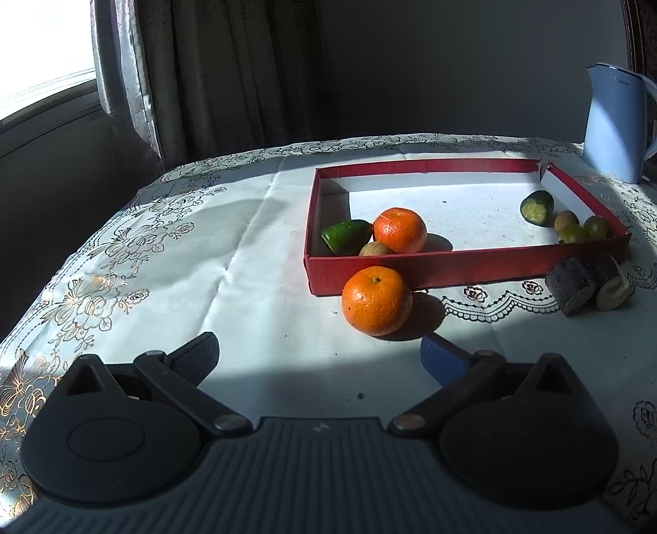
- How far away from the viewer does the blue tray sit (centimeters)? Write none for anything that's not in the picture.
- none
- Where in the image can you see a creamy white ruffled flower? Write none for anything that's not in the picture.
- none
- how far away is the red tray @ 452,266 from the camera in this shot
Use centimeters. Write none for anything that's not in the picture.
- Along the camera's viewing axis, the red tray @ 452,266 is 19.7 centimeters out.
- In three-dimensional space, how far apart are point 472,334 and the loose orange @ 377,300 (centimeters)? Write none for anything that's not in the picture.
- The 3D distance between point 472,334 and the loose orange @ 377,300 comes to 7.0 centimeters.
